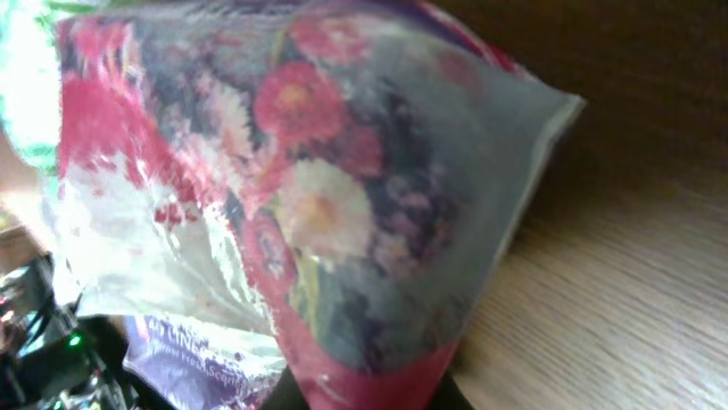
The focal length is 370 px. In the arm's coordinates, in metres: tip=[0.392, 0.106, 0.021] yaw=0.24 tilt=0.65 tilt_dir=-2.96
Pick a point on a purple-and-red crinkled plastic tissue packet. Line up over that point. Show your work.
Purple-and-red crinkled plastic tissue packet: at (309, 138)
Where the gripper would land: (417, 286)
Error right in the picture: about 0.004 m
Error up in the picture: about 0.056 m
Picture right, in the arm's axes = (cos(yaw), sin(yaw)) = (cos(0.24), sin(0.24)) = (0.971, 0.238)
Picture up, in the arm's axes = (-sin(yaw), cos(yaw)) = (-0.238, 0.971)
Move = error right * picture right + error up * picture up = 0.004 * (0.971, 0.238) + 0.056 * (-0.238, 0.971) = (-0.009, 0.055) m
Goal = tip + move = (0.392, 0.106) + (-0.009, 0.055) = (0.383, 0.161) m
Distance to move = sqrt((-0.009)^2 + 0.055^2) = 0.056 m
Lined up already (within 0.02 m)? 0.056 >= 0.02, so no
